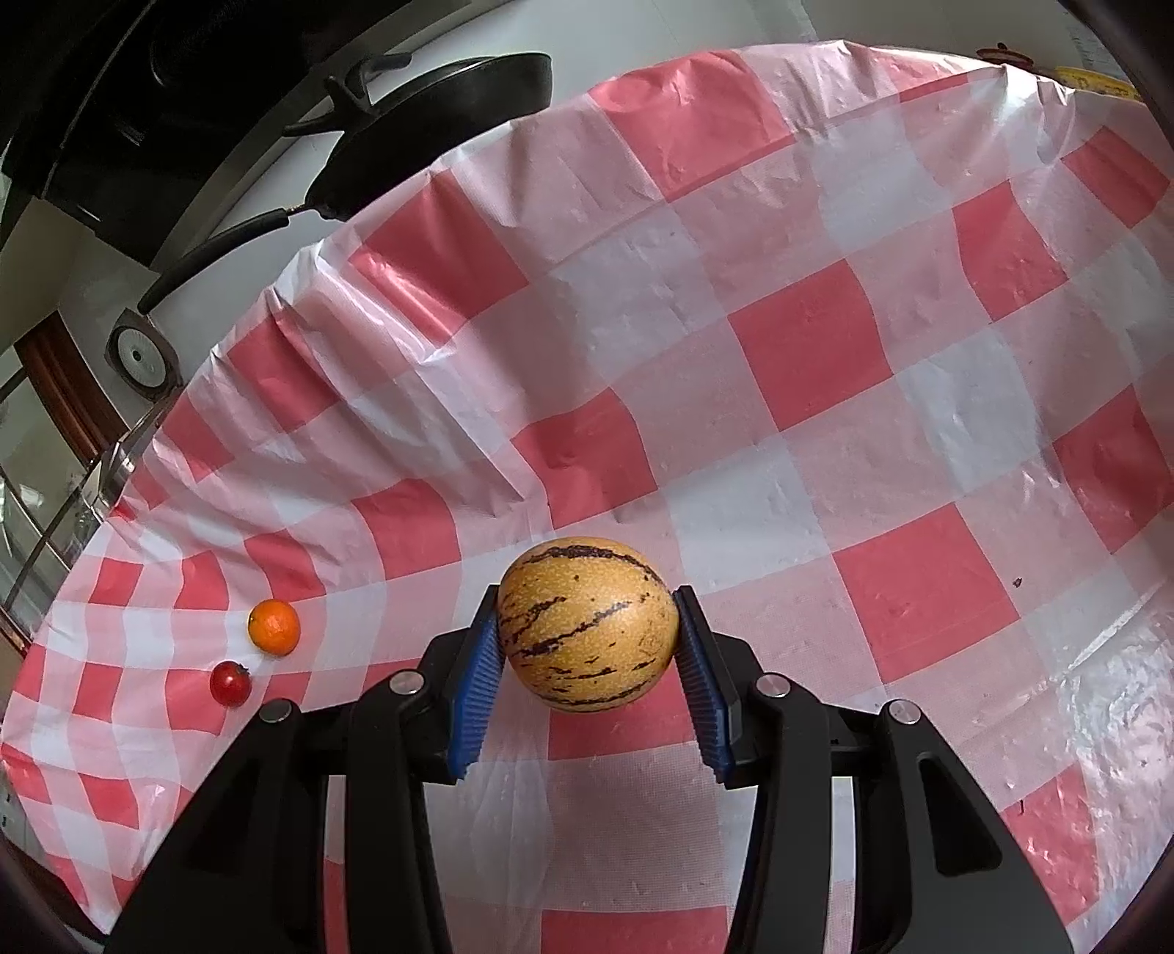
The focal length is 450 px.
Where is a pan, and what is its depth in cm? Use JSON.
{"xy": [438, 111], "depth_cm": 27.0}
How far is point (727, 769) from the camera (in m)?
0.064
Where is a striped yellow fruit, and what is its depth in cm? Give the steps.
Position in the image: (585, 607)
Opposite edges: (499, 624), (678, 624)
Size in the image = 678 − 499 = 179 px
Physical size ≈ 4.3 cm
Depth = focal length × physical size ÷ size in the image = 450 × 4.3 ÷ 179 = 10.8 cm
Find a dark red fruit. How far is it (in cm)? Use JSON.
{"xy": [230, 684], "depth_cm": 21.9}
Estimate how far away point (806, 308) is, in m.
0.153
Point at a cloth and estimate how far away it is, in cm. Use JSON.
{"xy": [821, 326], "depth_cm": 15.4}
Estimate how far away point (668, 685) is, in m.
0.143
